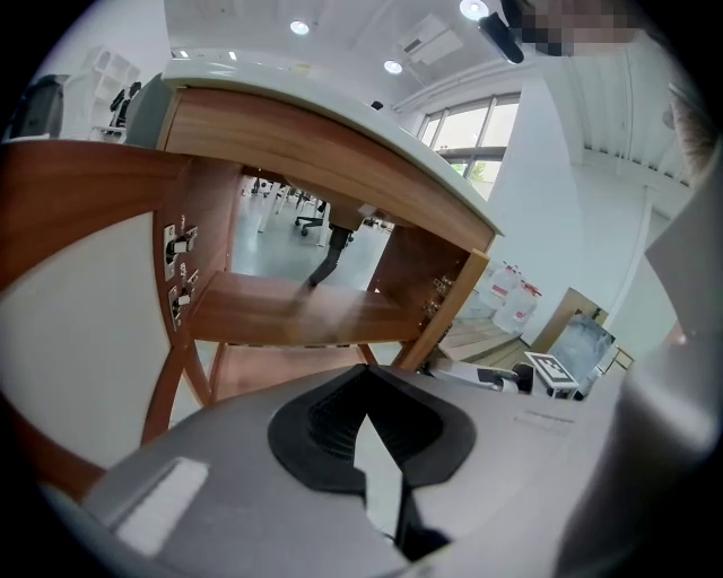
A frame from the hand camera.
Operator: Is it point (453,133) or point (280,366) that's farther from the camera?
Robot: Point (453,133)
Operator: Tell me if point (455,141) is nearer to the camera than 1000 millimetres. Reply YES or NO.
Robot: NO
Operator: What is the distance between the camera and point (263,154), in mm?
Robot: Approximately 120 millimetres
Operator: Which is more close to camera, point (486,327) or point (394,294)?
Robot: Point (394,294)
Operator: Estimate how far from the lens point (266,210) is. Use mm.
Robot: Approximately 1118 millimetres
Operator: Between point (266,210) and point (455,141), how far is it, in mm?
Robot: Approximately 4450 millimetres
